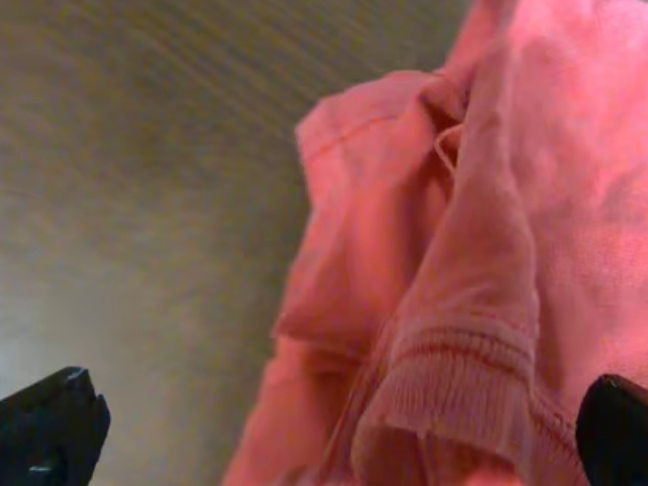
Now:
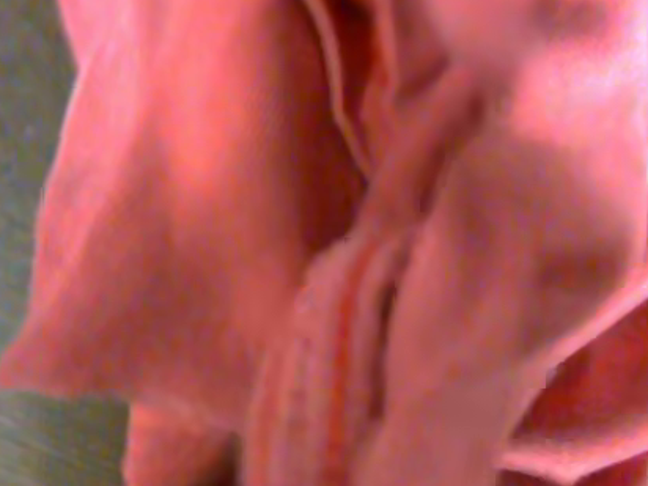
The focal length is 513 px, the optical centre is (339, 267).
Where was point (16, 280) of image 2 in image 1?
[264, 339]
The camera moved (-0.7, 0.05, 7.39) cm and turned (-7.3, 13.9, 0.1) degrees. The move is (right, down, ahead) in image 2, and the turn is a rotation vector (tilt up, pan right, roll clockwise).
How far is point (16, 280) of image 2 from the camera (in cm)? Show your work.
Match in image 1: (264, 339)
Lens distortion: small
With the camera's turn undone = (264, 339) rotated by (7.3, -13.9, -0.1) degrees = (131, 276)
Disparity in x = 131 - 16 = 115 px
Pixels from centre = 131 - 339 = -208 px
Depth = (focal length * move right - pixels from centre * move ahead) / disparity = (513 * (-0.7) - (-208) * 7.39) / 115 = (-359.1 - (-1537.12)) / 115 = 1178.02 / 115 = 10.2 cm
